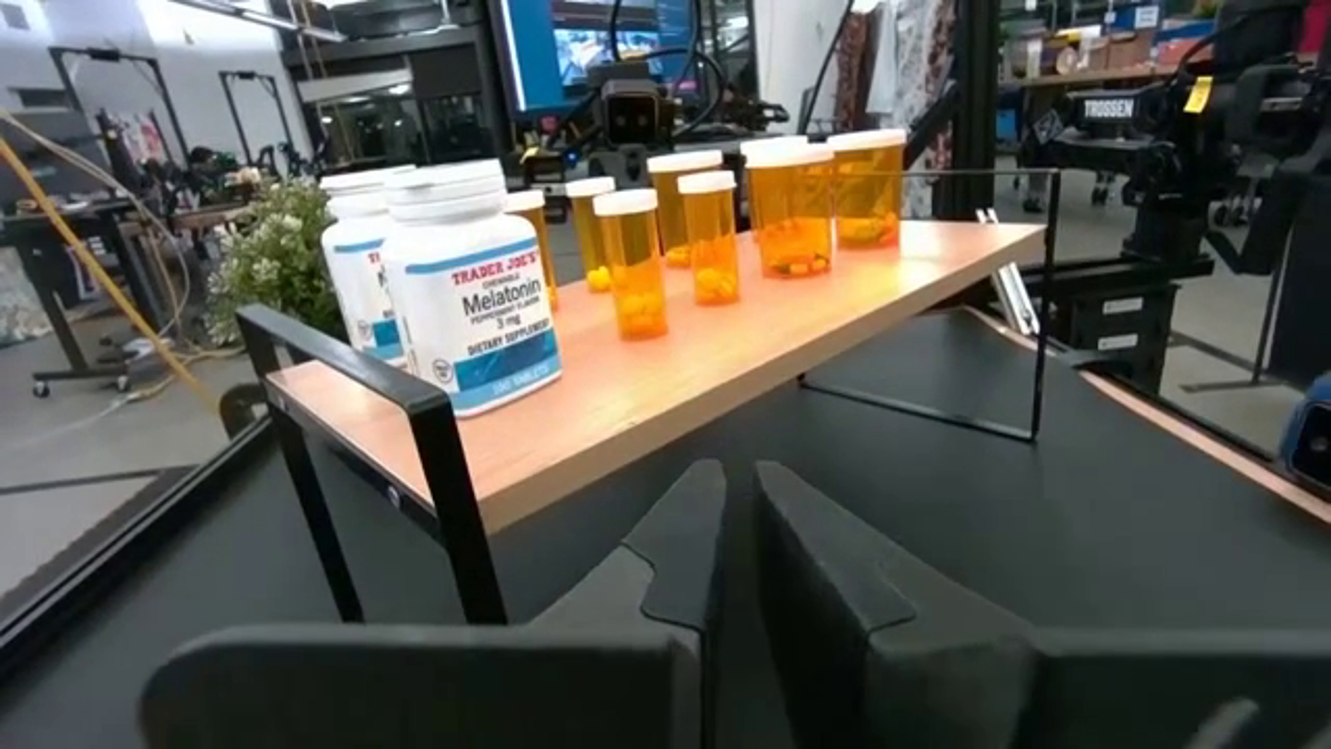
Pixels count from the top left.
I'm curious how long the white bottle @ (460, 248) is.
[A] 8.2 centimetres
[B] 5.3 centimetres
A
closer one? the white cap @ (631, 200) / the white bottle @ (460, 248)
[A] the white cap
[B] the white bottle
B
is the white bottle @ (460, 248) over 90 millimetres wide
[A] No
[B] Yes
A
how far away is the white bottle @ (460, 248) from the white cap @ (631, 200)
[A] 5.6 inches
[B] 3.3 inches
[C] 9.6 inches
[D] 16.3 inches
B
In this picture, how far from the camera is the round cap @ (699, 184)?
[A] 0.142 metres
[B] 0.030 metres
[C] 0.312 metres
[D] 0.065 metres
C
